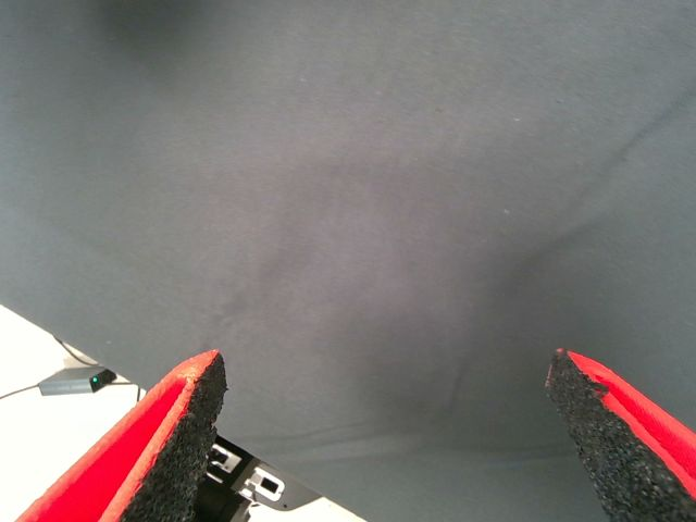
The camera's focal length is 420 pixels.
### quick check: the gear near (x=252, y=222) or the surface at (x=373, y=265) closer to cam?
no gear in this image

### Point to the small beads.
no small beads in view

